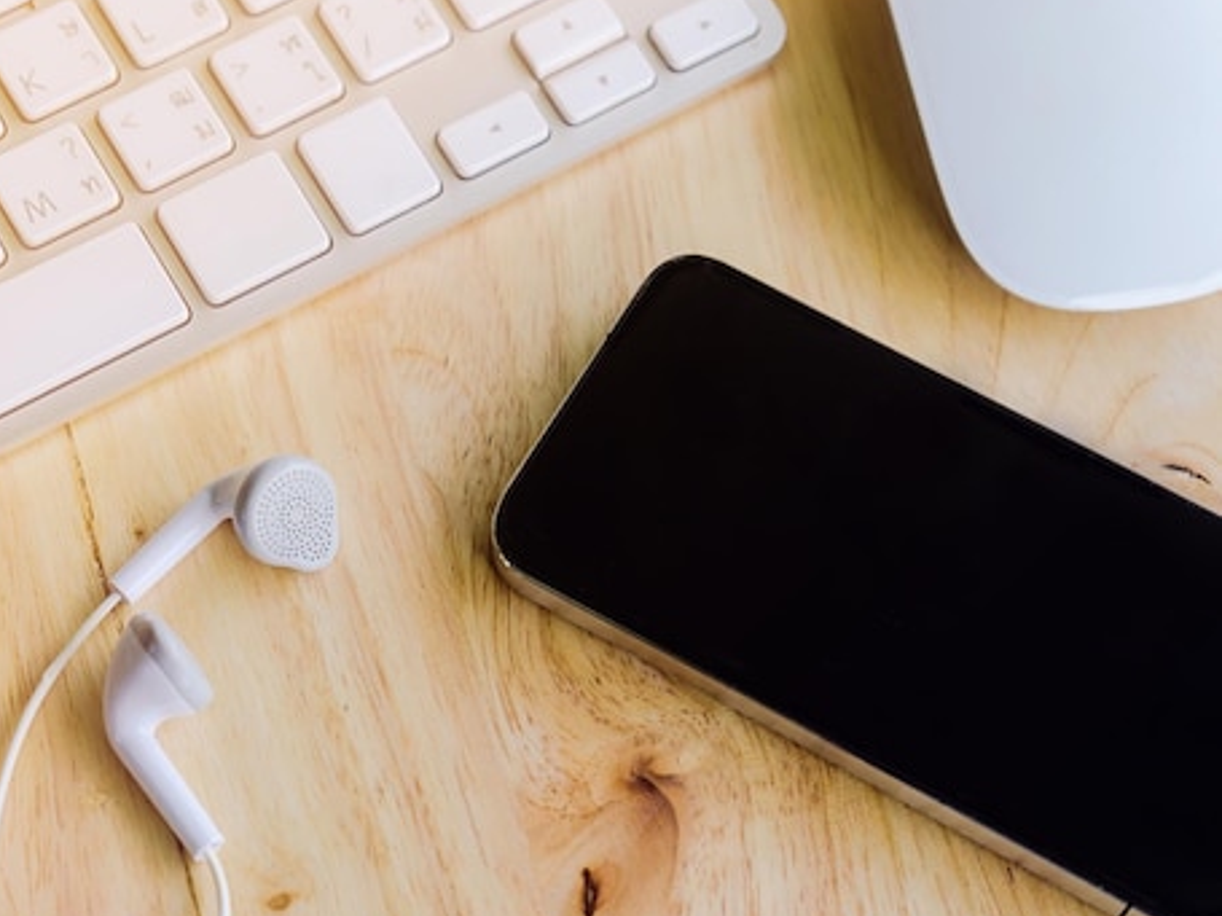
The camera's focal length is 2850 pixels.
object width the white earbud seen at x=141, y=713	1.4 centimetres
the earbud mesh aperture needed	1.5 centimetres
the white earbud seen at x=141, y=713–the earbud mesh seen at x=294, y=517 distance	3.4 centimetres
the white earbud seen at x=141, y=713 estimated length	3.3 centimetres
